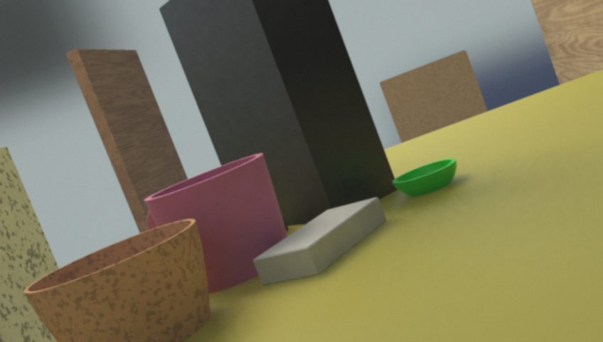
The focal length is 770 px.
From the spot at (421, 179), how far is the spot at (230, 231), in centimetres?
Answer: 15.3 centimeters.
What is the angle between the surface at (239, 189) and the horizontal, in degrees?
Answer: 86°.
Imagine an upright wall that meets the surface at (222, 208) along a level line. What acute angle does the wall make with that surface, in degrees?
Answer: 4°.
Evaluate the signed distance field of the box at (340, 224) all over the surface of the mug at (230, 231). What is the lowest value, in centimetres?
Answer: 1.6 centimeters.
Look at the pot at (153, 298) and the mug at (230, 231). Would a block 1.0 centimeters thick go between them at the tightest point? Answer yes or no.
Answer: Yes.
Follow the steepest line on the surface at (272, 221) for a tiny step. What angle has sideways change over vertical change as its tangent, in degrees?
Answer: 5°.
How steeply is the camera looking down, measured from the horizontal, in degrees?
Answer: 6°.
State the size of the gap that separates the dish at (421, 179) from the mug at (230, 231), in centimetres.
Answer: 9.4 centimeters.
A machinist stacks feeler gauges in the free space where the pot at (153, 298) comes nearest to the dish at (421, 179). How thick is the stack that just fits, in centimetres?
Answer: 17.8 centimeters.
